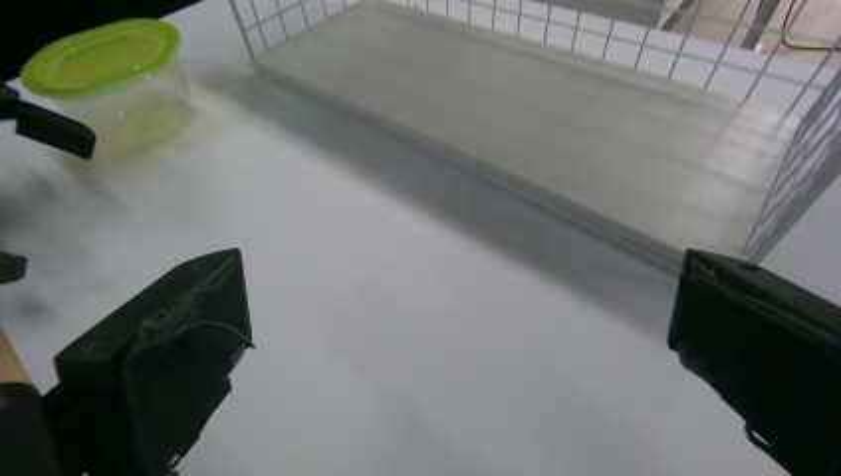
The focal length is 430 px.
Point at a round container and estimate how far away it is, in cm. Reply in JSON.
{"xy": [110, 72], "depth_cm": 29.0}
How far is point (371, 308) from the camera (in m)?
0.226
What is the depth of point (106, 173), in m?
0.313
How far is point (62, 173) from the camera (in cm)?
31.5
